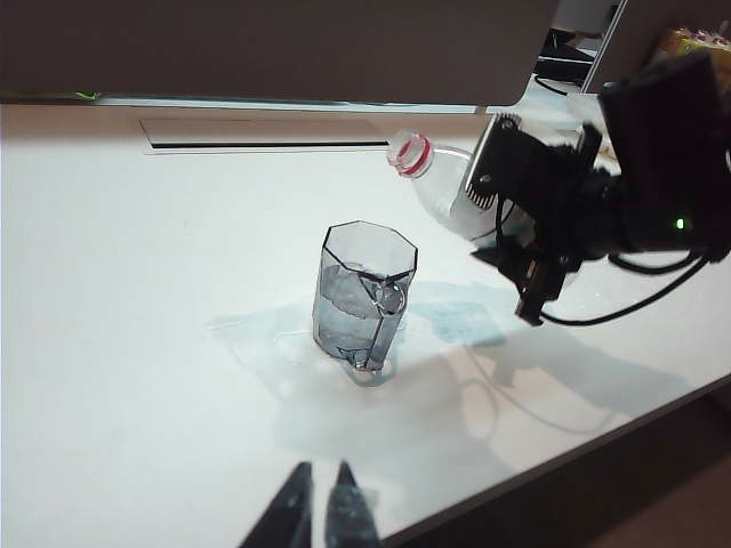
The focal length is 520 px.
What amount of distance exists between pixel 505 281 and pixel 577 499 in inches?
28.35

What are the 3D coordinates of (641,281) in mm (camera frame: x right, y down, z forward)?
(358, 8, 701)

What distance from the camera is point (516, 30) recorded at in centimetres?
102.0

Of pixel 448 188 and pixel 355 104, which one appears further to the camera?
pixel 355 104

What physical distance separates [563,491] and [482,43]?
3.045 ft

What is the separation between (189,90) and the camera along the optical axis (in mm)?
798

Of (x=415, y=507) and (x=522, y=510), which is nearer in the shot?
(x=415, y=507)

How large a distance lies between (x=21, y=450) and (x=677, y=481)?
132.6 cm

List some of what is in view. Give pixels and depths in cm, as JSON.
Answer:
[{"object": "mug", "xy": [363, 291], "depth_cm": 40.1}, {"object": "bottle", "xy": [440, 188], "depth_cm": 41.5}]

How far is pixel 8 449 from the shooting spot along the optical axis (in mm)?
333

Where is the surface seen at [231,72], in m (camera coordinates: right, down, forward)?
(-0.223, -0.315, 0.808)

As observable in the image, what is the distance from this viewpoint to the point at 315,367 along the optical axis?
0.448 metres

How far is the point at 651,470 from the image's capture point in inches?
47.66

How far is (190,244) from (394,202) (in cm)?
29.3

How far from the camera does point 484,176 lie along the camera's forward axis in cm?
38.1

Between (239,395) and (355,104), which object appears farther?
(355,104)

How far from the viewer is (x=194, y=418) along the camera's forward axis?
382 mm

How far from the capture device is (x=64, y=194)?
56.6 centimetres
